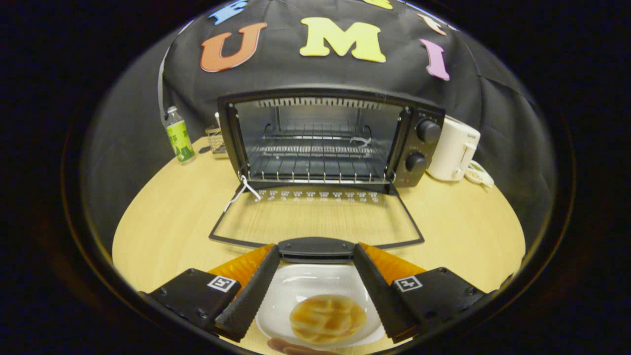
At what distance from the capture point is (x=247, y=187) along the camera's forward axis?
9.39 inches

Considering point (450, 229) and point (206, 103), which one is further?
point (206, 103)

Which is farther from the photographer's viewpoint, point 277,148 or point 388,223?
point 277,148

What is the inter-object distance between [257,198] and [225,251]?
120 mm

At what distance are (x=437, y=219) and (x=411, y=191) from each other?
0.277 feet

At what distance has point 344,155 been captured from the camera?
31.6cm

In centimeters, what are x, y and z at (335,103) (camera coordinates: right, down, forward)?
(2.0, -11.5, 17.8)

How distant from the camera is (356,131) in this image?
389 mm

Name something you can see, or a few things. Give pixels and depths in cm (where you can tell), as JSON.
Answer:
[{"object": "white kettle-like appliance", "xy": [453, 148], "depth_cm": 23.7}, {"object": "wire rack", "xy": [315, 168]}, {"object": "black toaster oven", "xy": [325, 138], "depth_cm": 37.5}, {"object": "round golden waffle-like cake", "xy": [328, 318]}, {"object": "small wire holder", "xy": [215, 140]}, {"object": "white square plate", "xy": [296, 286], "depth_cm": 13.8}]

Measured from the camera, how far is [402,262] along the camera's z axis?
0.092m

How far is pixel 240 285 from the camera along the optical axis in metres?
0.066

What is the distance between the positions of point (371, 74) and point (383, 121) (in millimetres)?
413

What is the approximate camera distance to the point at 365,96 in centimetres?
16.0

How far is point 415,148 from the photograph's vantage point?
200 millimetres

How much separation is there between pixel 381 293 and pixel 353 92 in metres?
0.216

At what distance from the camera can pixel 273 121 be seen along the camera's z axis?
0.354 meters

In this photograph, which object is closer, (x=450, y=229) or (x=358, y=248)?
(x=358, y=248)

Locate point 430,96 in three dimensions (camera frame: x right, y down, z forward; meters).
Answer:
(0.492, -0.448, 0.483)
